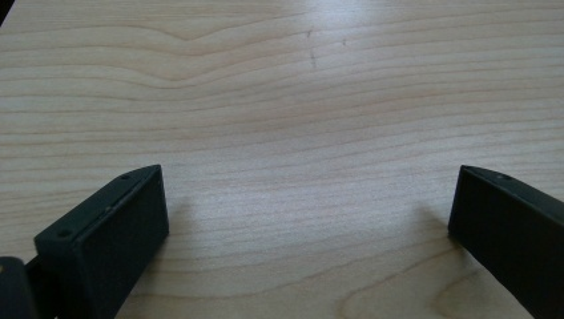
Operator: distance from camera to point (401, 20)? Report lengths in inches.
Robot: Roughly 5.7 inches.
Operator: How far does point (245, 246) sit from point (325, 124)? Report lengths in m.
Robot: Roughly 0.057 meters.
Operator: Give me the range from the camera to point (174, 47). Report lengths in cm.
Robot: Roughly 13.7 centimeters.
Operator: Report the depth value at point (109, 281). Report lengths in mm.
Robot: Roughly 62 millimeters.
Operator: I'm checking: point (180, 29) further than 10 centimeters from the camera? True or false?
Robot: True.
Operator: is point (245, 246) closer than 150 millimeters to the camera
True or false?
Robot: True.
